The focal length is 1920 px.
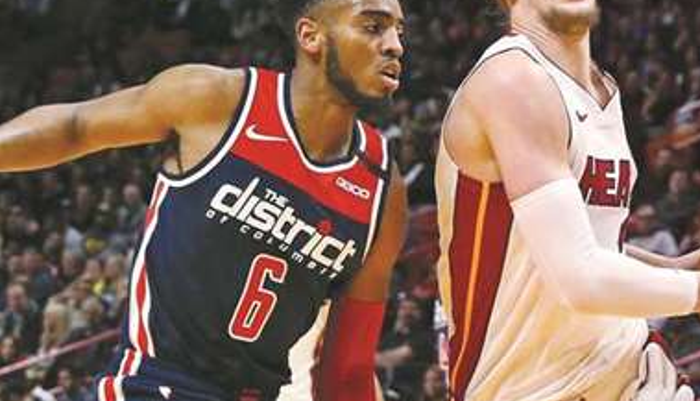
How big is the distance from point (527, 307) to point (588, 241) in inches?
14.1

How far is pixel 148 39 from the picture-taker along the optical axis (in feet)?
68.2

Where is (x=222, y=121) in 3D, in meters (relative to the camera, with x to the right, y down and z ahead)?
(-0.31, -0.19, 4.65)

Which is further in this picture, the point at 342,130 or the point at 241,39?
the point at 241,39

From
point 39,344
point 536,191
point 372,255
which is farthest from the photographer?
point 39,344

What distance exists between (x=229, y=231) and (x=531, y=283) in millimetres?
761

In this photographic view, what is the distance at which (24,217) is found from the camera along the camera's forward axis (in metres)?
17.1

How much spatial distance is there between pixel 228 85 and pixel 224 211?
1.03ft

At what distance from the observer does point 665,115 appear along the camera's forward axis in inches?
560

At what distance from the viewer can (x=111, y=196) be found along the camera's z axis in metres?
16.8

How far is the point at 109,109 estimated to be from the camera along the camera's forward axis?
4635mm

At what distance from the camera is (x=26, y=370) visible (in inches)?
565

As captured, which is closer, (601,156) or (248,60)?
(601,156)

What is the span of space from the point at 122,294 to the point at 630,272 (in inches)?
436

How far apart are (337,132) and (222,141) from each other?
1.05 ft

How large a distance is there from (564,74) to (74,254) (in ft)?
38.5

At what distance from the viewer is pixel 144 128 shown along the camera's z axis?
4.63 m

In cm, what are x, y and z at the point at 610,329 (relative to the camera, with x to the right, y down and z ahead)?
(59, 29, 434)

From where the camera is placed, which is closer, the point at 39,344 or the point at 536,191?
the point at 536,191

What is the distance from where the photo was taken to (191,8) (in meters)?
20.9

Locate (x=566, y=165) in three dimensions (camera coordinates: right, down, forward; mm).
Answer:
(467, -76, 4139)

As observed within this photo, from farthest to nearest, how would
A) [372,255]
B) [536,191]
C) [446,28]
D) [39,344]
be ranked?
[446,28]
[39,344]
[372,255]
[536,191]

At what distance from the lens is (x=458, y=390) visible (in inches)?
176
